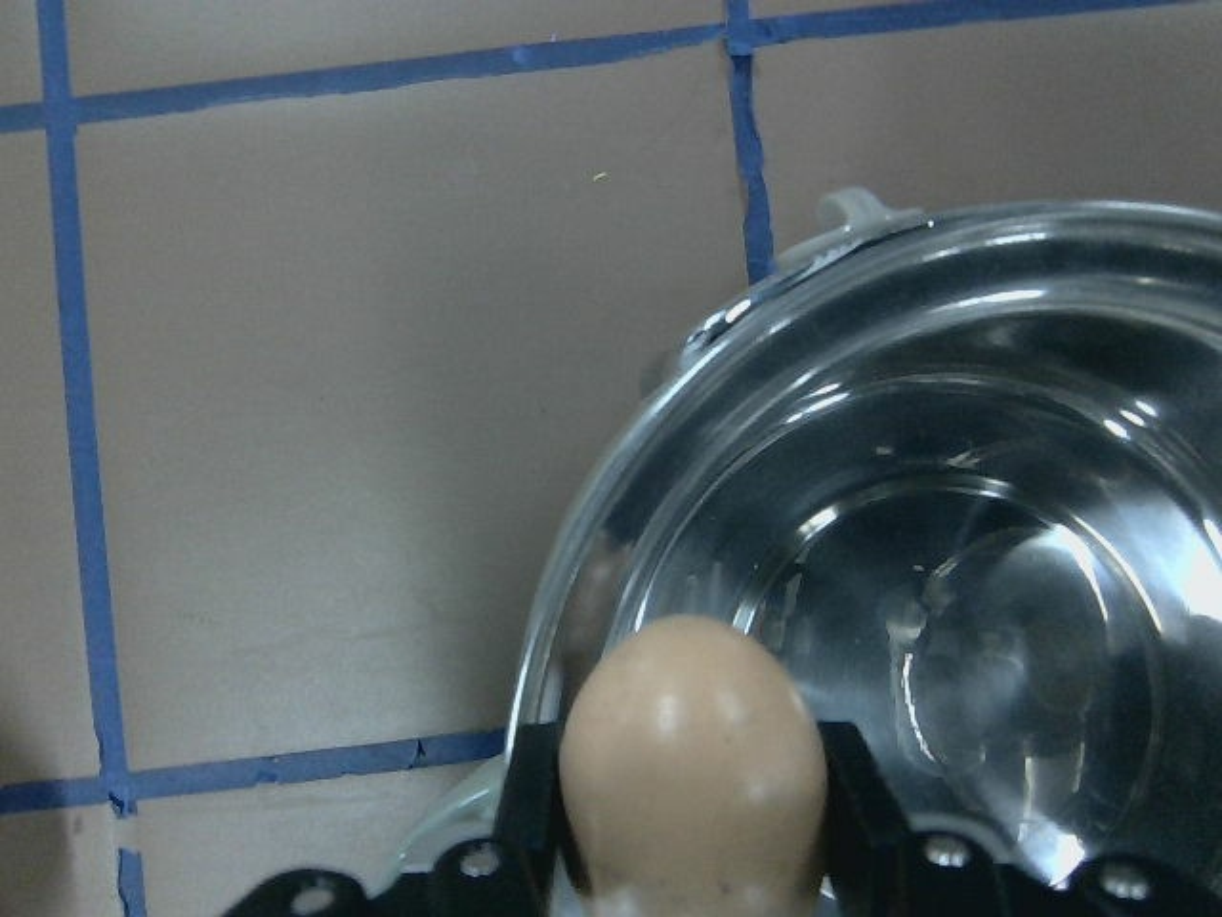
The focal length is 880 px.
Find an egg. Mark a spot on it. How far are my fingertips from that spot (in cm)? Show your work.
Where the fingertips would meet: pixel (684, 778), depth ≈ 16.0 cm
Egg: pixel (694, 768), depth ≈ 13.3 cm
Forward = object depth − fingertip depth = 13.3 − 16.0 = -2.7 cm
Right of the fingertips ≈ -0.1 cm
Down from the fingertips ≈ -1.2 cm
Distance = √(forward² + right² + down²) = √((-2.7)² + (-0.1)² + (-1.2)²) = 3.0 cm
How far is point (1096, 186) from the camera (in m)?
0.309
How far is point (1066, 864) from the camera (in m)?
0.261
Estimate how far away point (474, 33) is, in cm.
31.1
